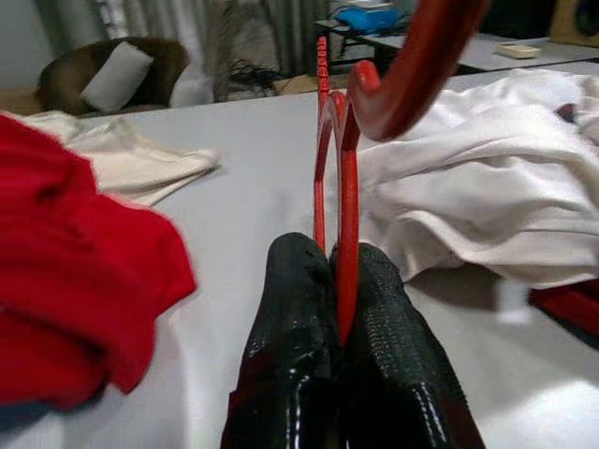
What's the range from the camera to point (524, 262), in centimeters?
~18.7 cm
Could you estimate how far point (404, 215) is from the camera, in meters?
~0.222 m
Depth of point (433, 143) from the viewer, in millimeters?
~225 mm
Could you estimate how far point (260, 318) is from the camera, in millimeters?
~66 mm
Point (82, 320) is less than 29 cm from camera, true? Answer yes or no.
Yes
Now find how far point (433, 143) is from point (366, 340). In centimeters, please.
~19.0 cm
